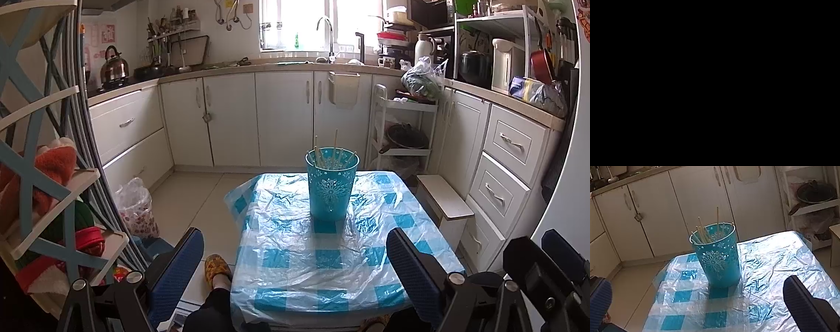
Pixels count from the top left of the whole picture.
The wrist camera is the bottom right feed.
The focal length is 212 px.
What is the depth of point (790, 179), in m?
1.262
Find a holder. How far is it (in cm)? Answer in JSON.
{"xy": [716, 255], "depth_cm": 55.9}
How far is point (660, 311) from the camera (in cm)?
56.1
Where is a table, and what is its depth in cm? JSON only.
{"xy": [724, 330], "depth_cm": 43.7}
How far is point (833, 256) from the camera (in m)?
1.036
